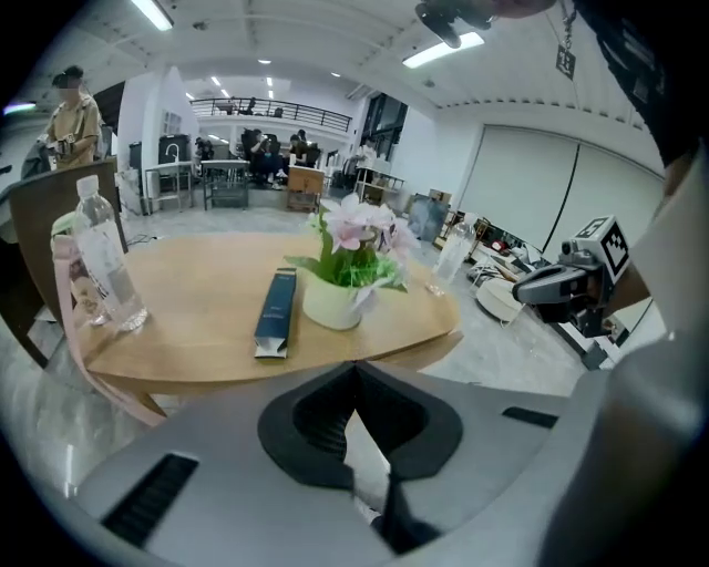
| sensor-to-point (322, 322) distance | 10.3 inches |
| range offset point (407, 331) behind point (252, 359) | 4.4 inches |
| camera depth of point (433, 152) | 114.6 inches |
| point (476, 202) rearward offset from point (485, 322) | 52.8 inches |
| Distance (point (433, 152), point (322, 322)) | 171.2 inches |
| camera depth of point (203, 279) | 10.9 inches |
